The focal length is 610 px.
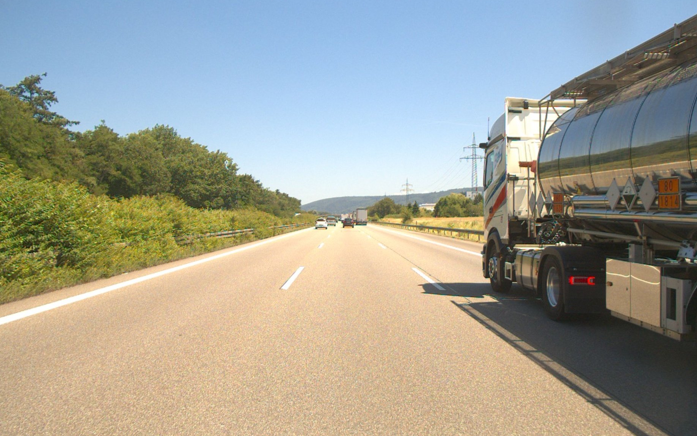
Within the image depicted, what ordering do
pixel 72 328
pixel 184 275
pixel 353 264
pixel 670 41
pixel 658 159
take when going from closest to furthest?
pixel 658 159 < pixel 670 41 < pixel 72 328 < pixel 184 275 < pixel 353 264

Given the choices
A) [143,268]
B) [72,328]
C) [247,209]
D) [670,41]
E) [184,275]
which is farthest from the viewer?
[247,209]

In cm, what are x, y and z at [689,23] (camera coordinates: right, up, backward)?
(368, 200, -653)

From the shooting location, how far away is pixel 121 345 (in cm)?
742

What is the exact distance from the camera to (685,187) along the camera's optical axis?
5955 millimetres

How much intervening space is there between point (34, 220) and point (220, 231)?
18.9 meters

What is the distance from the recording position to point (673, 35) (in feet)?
22.3

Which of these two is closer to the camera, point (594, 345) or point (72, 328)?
point (594, 345)

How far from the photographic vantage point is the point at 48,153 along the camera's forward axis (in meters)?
67.7

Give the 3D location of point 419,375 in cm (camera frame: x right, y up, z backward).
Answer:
(71, -150, -610)

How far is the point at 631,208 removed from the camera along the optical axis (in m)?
7.30

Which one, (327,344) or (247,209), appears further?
(247,209)

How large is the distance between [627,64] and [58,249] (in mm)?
11542

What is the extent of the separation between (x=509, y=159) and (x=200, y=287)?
23.5 ft

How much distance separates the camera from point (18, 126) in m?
60.8

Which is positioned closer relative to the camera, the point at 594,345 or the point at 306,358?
the point at 306,358

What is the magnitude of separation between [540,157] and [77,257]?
10157 mm

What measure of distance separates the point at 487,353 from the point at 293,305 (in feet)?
14.8

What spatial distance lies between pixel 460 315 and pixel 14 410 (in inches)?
260

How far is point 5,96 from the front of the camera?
70.5 meters

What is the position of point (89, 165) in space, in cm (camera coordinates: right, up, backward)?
(-3348, 646, -7956)

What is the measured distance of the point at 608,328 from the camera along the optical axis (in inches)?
322

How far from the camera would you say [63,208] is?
14.0 metres
